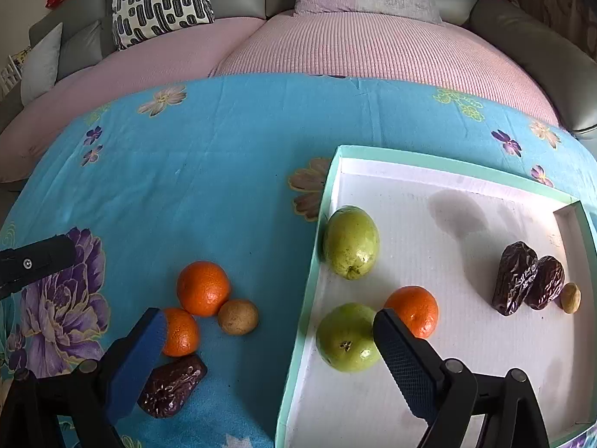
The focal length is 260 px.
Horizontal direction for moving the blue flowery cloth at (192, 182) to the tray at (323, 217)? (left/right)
right
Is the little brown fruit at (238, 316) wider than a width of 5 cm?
no
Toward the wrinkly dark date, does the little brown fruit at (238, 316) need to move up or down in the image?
down
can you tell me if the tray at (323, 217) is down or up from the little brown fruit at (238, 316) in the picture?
up
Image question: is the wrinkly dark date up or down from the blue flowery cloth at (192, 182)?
down
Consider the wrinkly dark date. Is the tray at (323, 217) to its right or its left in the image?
right
